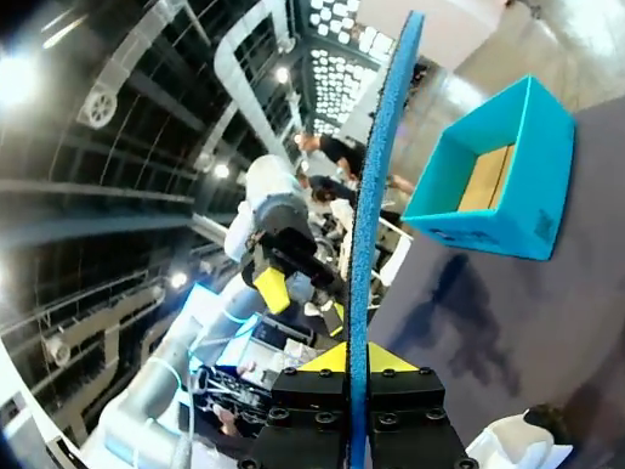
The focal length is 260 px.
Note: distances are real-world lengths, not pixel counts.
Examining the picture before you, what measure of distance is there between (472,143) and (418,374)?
27.54 inches

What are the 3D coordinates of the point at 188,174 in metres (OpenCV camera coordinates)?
(-3.190, -1.527, 5.852)

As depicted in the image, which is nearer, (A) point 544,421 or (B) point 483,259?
(A) point 544,421

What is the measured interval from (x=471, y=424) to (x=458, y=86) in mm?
5329

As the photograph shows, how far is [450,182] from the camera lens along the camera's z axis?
24.06 inches

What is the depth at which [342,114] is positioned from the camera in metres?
7.160

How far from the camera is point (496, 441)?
11.8 cm

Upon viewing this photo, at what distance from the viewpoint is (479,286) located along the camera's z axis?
0.405 m

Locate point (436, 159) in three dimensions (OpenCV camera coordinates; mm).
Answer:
(324, -207, 608)

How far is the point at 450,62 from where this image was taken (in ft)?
13.588

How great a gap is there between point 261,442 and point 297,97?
8452 millimetres

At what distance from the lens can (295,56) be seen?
631.1 cm

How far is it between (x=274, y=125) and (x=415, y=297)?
775.2 cm

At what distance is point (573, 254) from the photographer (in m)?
0.214

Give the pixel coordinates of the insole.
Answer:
(379, 195)

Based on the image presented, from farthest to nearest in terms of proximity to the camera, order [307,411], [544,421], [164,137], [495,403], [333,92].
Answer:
[333,92] → [164,137] → [495,403] → [544,421] → [307,411]

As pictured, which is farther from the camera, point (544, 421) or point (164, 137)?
point (164, 137)

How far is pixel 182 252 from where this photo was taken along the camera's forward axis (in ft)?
21.314
